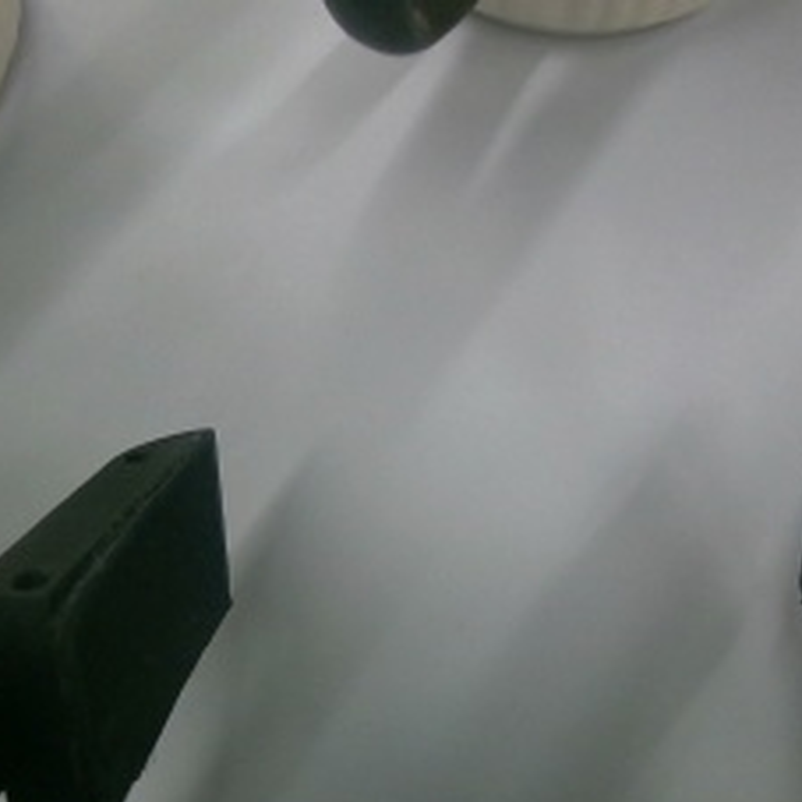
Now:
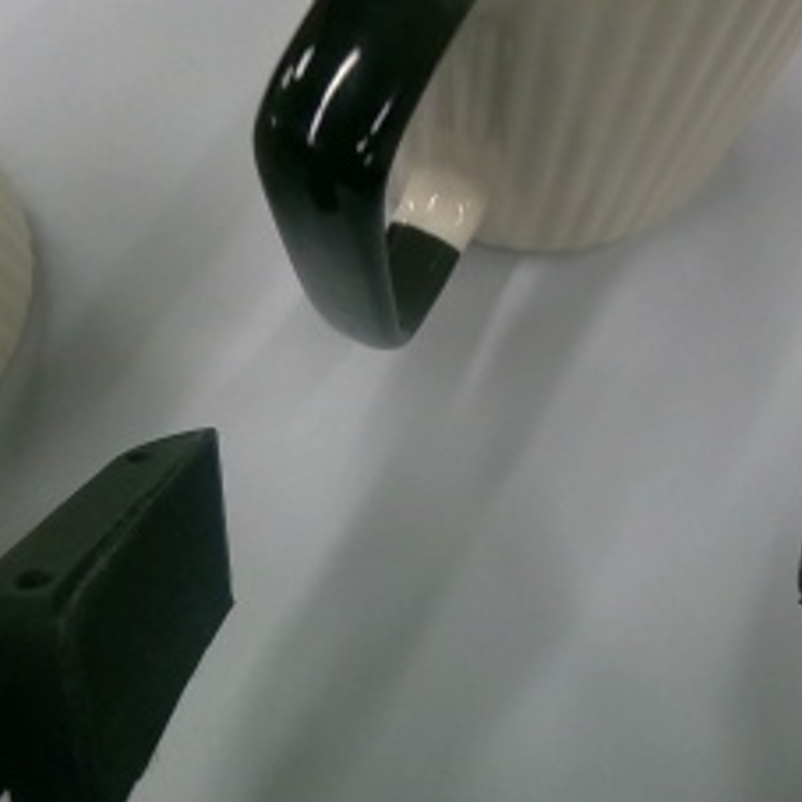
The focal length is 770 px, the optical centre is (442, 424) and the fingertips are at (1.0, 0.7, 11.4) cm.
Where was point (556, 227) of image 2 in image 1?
[586, 6]
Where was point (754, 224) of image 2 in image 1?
out of view
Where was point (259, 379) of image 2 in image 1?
[252, 154]
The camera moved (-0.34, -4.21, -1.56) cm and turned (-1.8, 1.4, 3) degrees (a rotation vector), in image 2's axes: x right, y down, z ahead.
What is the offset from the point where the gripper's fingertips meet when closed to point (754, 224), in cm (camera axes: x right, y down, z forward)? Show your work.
Same point in image 1: out of view, so can't triangulate
Depth by eye ≈ 16.3 cm
Right of the camera = (x - centre x) · depth / focal length = (754 - 442) · 16.3 / 770 = 6.6 cm
Down from the camera = (y - centre y) · depth / focal length = (224 - 424) · 16.3 / 770 = -4.2 cm
From the fingertips = (right, down, depth) - fingertips = (6.6, -4.2, 16.3) - (1.0, 0.7, 11.4) = (5.6, -4.9, 4.9) cm
Between the fingers? no
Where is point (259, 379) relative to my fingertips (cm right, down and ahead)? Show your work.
Same point in image 1: (252, 154)
Lens distortion: small
Corrected for the turn = (252, 154) rotated by (1.8, -1.4, -3) degrees = (215, 136)
Disparity in y = 136 - 379 = -243 px
Pixels from centre = 136 - 424 = -288 px
Depth = (focal length · move down - pixels from centre · move ahead) / disparity = (770 · (-4.21) - (-288) · (-1.56)) / (-243) = (-3241.7 - 449.28) / (-243) = -3690.98 / (-243) = 15.2 cm
Right of the camera = (x - centre x) · depth / focal length = (259 - 442) · 15.2 / 770 = -3.6 cm
Down from the camera = (y - centre y) · depth / focal length = (379 - 424) · 15.2 / 770 = -0.9 cm
From the fingertips = (right, down, depth) - fingertips = (-3.6, -0.9, 15.2) - (1.0, 0.7, 11.4) = (-4.6, -1.6, 3.8) cm
Between the fingers? no
